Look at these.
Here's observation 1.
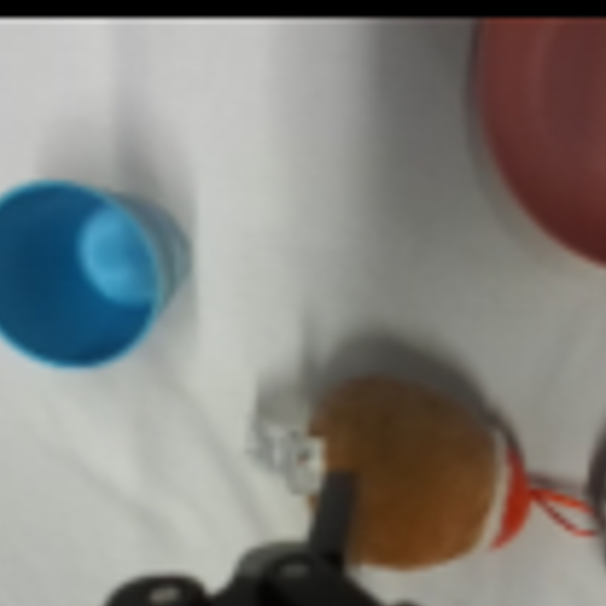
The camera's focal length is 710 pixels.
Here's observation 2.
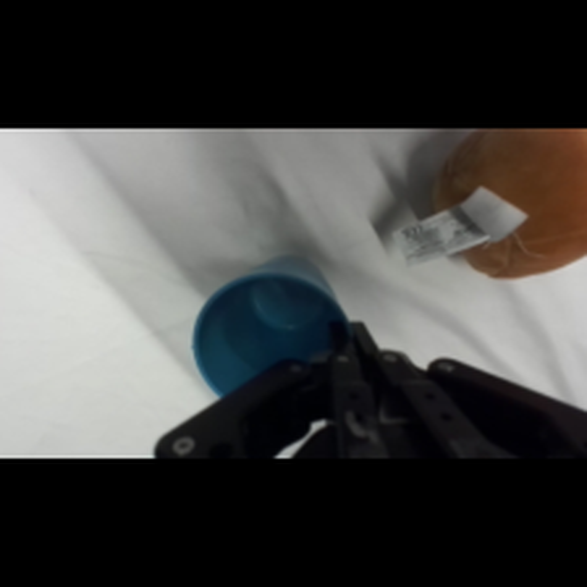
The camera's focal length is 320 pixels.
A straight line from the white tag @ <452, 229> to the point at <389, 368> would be 11.1 cm long.
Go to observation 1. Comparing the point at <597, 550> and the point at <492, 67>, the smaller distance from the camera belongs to the point at <492, 67>.
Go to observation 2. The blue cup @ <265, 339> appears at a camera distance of 20.6 cm.
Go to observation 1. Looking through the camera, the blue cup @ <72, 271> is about 39.6 cm away.
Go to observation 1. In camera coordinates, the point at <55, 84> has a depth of 39.1 cm.
